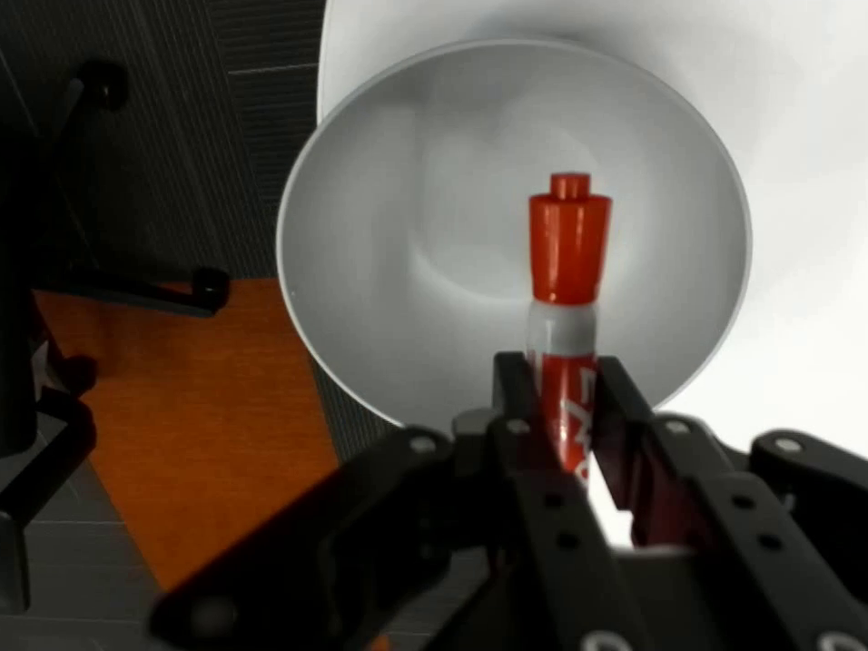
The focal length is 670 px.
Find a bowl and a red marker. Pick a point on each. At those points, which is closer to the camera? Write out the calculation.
Bowl: at (488, 113), depth ~ 26.7 cm
Red marker: at (568, 212), depth ~ 14.9 cm
Depths: 14.9 < 26.7
Closer: red marker
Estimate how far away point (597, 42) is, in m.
0.256
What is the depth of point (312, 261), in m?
0.257
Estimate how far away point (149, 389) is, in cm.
138.3
